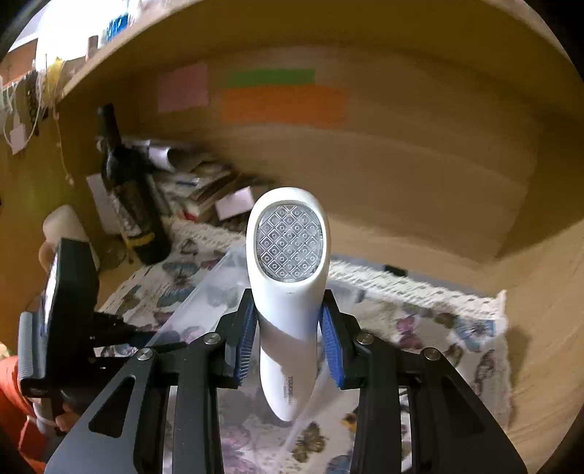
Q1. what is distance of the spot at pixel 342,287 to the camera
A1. 31.3 centimetres

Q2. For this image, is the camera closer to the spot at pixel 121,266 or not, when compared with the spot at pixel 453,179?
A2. no

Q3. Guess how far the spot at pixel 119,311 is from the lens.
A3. 26.7 centimetres

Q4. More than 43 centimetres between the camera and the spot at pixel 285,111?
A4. no

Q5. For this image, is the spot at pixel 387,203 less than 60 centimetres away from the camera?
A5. yes

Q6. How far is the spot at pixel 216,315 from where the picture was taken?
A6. 27.7 centimetres

